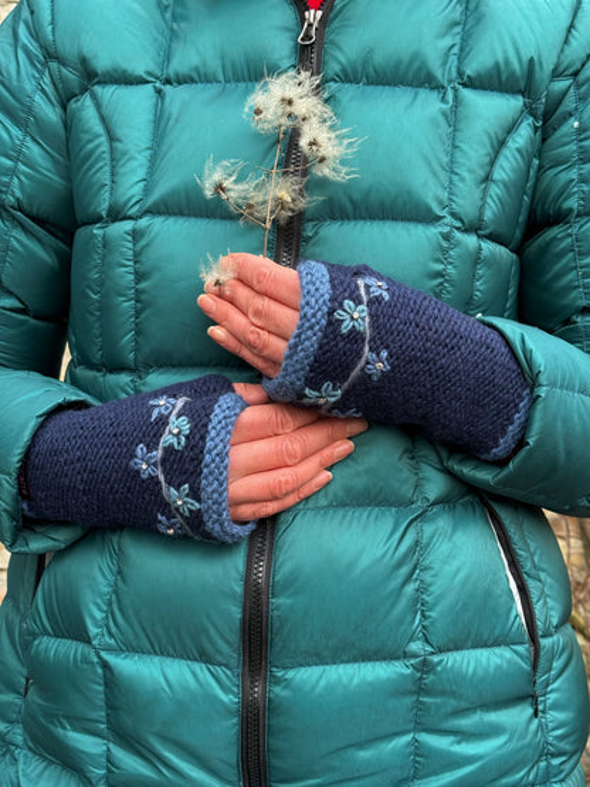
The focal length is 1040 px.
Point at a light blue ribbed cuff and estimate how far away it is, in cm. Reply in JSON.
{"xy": [220, 472], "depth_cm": 67.5}
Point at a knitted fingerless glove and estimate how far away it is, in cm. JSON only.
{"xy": [400, 360], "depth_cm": 68.1}
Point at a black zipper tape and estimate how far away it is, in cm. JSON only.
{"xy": [519, 587], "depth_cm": 72.0}
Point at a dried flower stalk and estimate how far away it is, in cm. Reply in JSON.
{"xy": [280, 180], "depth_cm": 73.7}
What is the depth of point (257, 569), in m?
0.69
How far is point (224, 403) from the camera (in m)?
0.69
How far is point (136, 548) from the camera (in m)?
0.71
